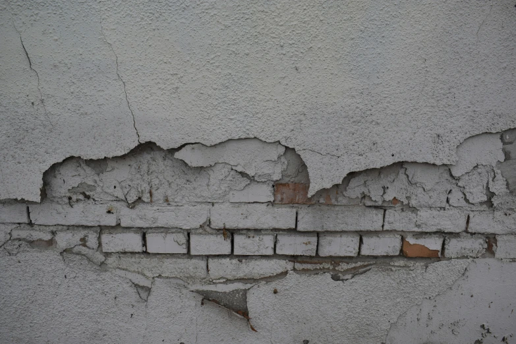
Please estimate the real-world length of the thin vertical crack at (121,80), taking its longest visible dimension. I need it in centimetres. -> Around 32.6 centimetres
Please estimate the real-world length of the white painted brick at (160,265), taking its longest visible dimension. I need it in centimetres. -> Around 28.5 centimetres
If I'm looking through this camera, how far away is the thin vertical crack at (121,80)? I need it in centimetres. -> Around 97.6 centimetres
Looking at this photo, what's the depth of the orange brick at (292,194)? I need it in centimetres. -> Around 106.6 centimetres
